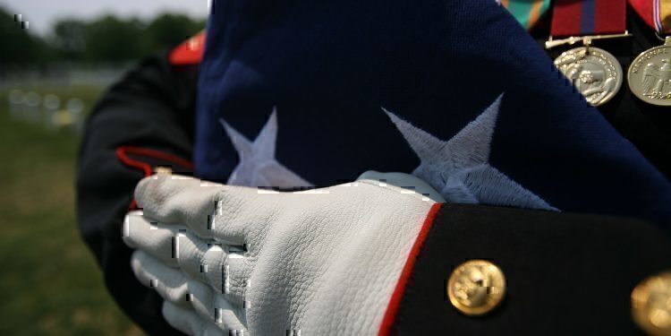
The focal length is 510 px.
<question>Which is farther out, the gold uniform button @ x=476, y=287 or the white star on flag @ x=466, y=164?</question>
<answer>the white star on flag</answer>
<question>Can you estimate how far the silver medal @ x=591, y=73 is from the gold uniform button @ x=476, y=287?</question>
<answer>13.1 centimeters</answer>
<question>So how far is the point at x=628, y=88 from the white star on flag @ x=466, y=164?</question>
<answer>8.0 centimeters</answer>
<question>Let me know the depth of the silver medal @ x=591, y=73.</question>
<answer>23.9 centimeters</answer>
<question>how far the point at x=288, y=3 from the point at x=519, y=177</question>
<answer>16.9 centimeters</answer>
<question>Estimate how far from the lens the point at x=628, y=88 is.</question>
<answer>23.2 centimeters</answer>
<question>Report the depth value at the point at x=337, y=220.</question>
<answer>22.1 centimeters</answer>
